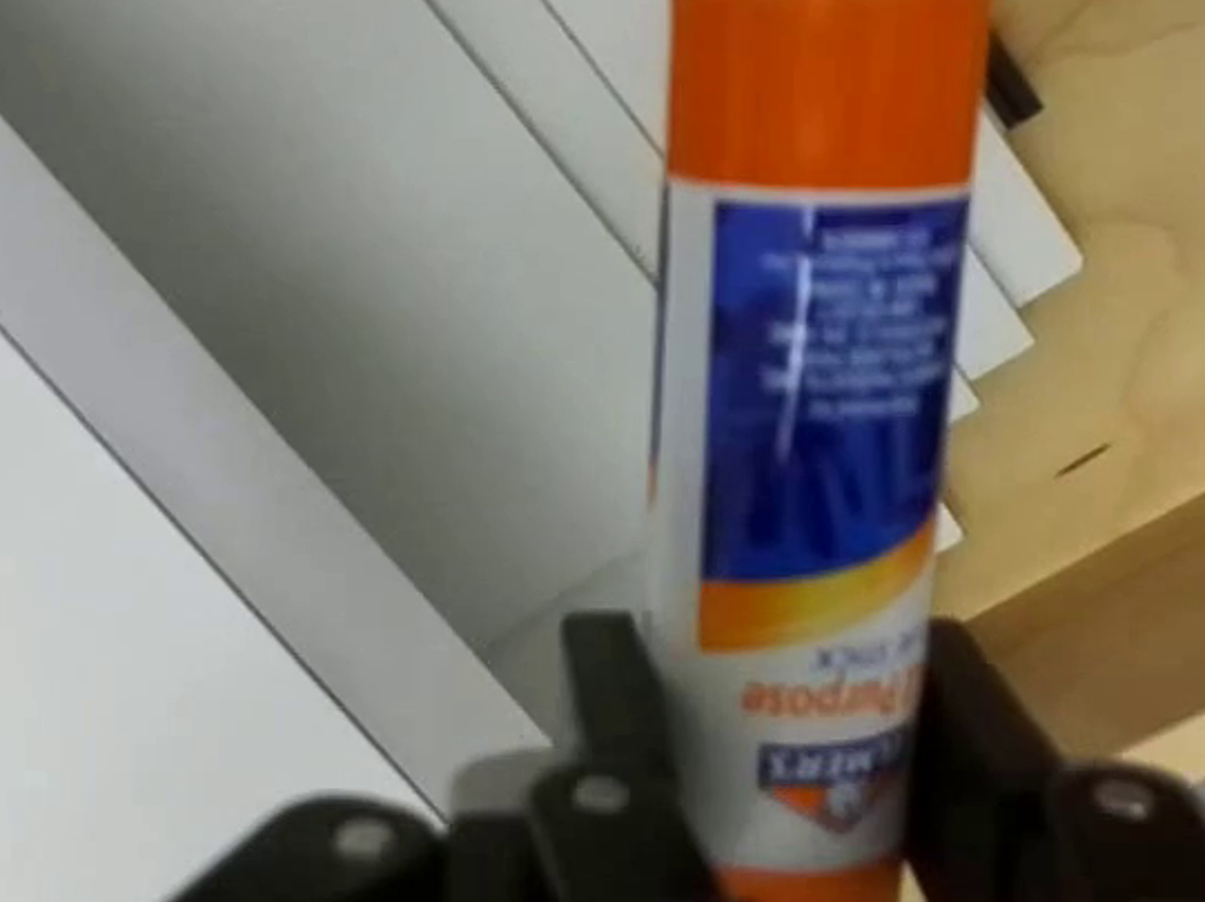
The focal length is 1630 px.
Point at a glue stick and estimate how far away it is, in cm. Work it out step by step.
Position in the image: (814, 406)
Edge pixels: (649, 511), (938, 523)
Size in the image = sqrt((938 - 649)^2 + (523 - 511)^2) = 289 px
True size: about 2.5 cm
Distance = focal length * true size / size in the image = 1630 * 2.5 / 289 = 14.1 cm
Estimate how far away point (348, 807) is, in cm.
12.1
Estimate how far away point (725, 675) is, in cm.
14.2
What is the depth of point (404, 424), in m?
0.372
